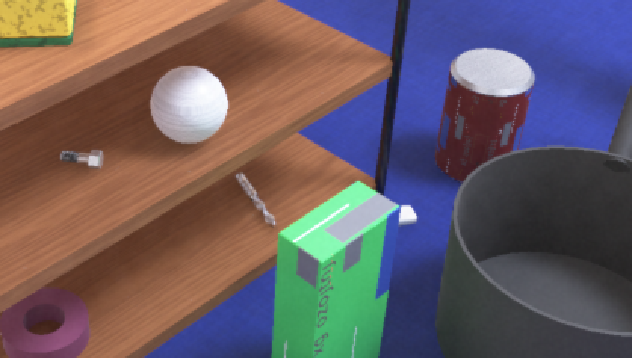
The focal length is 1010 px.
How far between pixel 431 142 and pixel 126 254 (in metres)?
0.337

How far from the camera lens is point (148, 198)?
69.6cm

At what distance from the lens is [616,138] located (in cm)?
83.9

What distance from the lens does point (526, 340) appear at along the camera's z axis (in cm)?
70.3

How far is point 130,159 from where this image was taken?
0.728 m

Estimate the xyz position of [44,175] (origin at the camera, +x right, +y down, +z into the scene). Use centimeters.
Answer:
(-19.4, -0.2, 70.7)

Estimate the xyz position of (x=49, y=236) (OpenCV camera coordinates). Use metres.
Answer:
(-0.178, 0.039, 0.659)

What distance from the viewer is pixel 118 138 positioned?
2.448ft

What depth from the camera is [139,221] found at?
0.689m

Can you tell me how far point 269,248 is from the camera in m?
0.858

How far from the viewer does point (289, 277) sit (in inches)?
26.58

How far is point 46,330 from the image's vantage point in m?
0.770

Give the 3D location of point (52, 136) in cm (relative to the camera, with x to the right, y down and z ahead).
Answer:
(-19.8, -3.2, 74.2)

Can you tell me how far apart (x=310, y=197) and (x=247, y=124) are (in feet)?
0.534
